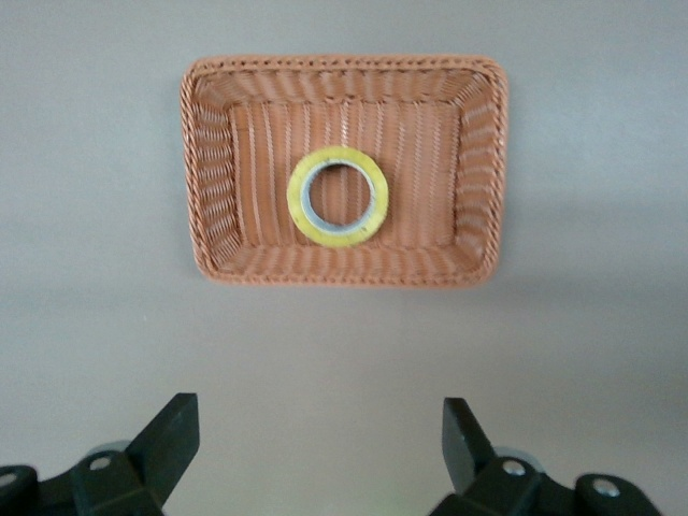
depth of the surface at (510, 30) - 47.1 cm
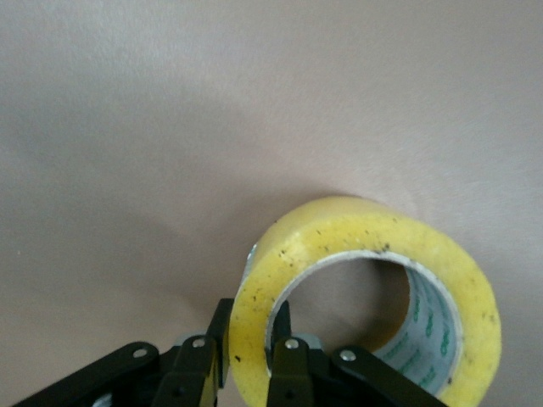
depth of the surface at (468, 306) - 12.3 cm
